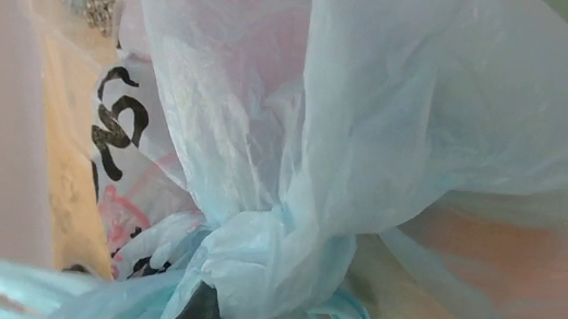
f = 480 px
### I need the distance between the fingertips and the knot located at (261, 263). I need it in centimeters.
3.2 cm.

